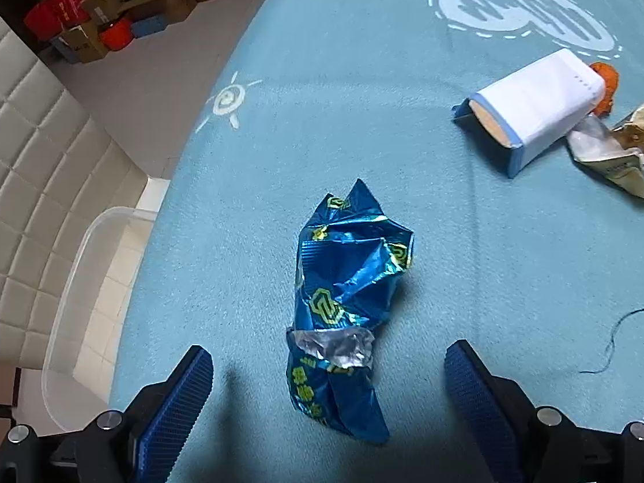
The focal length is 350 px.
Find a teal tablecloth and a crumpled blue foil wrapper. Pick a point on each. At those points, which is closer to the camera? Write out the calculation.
Teal tablecloth: pixel (386, 33), depth ≈ 19.4 cm
Crumpled blue foil wrapper: pixel (345, 304), depth ≈ 11.0 cm
Compare the depths: 11.0 < 19.4
Closer to the camera: crumpled blue foil wrapper
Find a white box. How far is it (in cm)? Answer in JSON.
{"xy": [536, 114], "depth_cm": 12.9}
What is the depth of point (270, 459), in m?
0.12
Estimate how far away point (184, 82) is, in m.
1.33
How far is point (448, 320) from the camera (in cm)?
13.1
